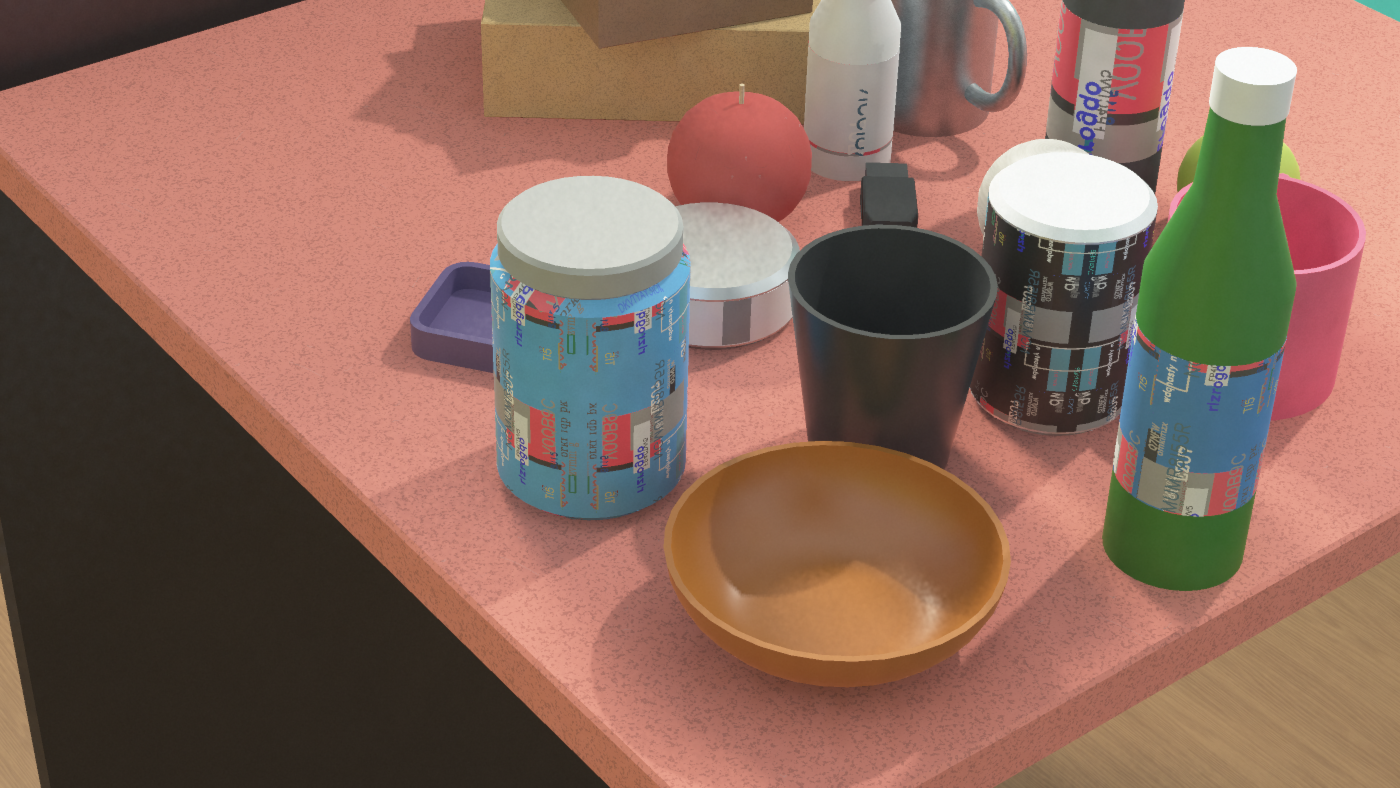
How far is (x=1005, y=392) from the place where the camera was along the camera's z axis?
3.605 feet

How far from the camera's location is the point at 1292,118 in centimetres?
135.2

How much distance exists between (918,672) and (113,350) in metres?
0.724

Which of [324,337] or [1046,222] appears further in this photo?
[324,337]

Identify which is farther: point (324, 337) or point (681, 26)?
point (681, 26)

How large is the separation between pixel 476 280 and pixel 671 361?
199mm

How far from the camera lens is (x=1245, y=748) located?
7.106ft

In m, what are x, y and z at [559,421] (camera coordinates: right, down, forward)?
(-0.058, 0.011, 1.013)

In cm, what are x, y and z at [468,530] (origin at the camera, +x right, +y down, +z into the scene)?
(-9.9, 5.8, 104.2)

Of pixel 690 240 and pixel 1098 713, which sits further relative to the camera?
pixel 690 240

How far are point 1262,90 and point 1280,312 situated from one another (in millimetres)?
96

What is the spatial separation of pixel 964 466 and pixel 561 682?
0.226 meters

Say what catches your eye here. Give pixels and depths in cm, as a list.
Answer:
- cup (885, 370): 101.8 cm
- mug (954, 64): 130.2 cm

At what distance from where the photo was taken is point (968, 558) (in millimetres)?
1003

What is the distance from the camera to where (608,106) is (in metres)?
1.328

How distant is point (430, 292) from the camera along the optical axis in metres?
1.162

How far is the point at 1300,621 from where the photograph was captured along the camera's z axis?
230.8 centimetres

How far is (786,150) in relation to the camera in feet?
3.952
